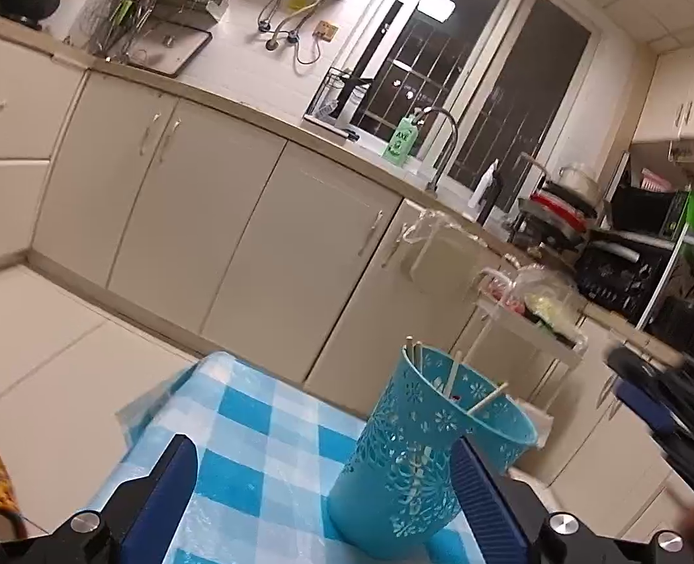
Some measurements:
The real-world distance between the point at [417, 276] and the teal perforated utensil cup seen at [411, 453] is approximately 88 cm.
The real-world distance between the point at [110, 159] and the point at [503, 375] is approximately 150 cm.
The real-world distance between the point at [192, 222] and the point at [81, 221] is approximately 42 cm.
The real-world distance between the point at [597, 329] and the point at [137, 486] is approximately 141 cm.
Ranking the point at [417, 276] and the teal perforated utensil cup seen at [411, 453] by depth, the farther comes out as the point at [417, 276].
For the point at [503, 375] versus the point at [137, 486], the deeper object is the point at [503, 375].
